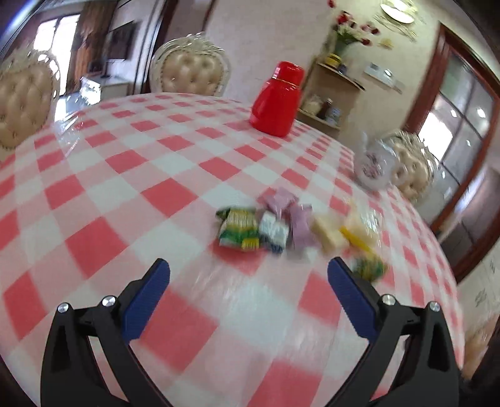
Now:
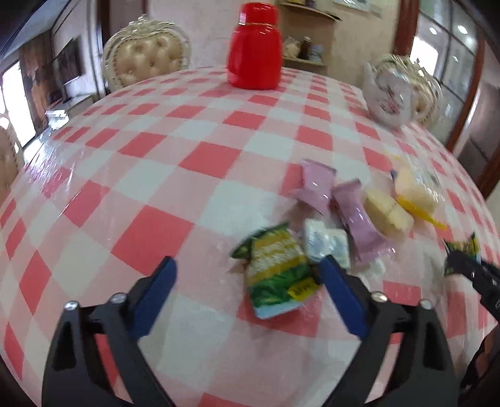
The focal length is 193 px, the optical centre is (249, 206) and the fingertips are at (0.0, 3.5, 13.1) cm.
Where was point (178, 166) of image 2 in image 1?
[198, 165]
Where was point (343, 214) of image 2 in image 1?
[291, 219]
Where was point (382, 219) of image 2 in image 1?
[321, 233]
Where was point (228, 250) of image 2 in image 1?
[214, 215]
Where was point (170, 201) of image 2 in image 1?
[187, 181]
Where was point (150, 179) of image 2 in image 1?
[177, 165]
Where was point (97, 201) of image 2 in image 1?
[137, 164]
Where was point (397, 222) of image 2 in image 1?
[332, 238]
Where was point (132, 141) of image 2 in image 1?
[168, 138]
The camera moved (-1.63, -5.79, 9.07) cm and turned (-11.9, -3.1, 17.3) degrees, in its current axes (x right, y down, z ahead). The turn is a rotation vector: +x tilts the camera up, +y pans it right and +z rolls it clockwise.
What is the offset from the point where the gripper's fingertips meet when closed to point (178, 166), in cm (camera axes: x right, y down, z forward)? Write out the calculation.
In image 1: (198, 165)
Lens distortion: small
With the camera's turn undone = (198, 165) rotated by (11.9, 3.1, -17.3) degrees = (190, 139)
Parallax in y = 139 - 166 = -27 px
Pixels from centre = 139 - 206 = -67 px
Depth = (focal length × move down - pixels from centre × move ahead) / parallax = (193 × (-5.79) - (-67) × 9.07) / (-27) = (-1117.47 - (-607.69)) / (-27) = -509.78 / (-27) = 18.9 cm
Right of the camera ≈ -7.5 cm
Down from the camera ≈ -4.2 cm
From the fingertips = (right, down, depth) - fingertips = (-7.5, -4.2, 18.9) - (0.0, 3.5, 13.1) = (-7.5, -7.7, 5.8) cm
Between the fingers? no
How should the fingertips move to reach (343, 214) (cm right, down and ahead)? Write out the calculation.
In image 1: (291, 219)
Lens distortion: small
With the camera's turn undone = (291, 219) rotated by (11.9, 3.1, -17.3) degrees = (299, 164)
Parallax in y = 164 - 214 = -50 px
Pixels from centre = 164 - 206 = -42 px
Depth = (focal length × move down - pixels from centre × move ahead) / parallax = (193 × (-5.79) - (-42) × 9.07) / (-50) = (-1117.47 - (-380.94)) / (-50) = -736.53 / (-50) = 14.7 cm
Right of the camera ≈ 7.8 cm
Down from the camera ≈ 0.7 cm
From the fingertips = (right, down, depth) - fingertips = (7.8, 0.7, 14.7) - (0.0, 3.5, 13.1) = (7.8, -2.8, 1.6) cm
Between the fingers? no
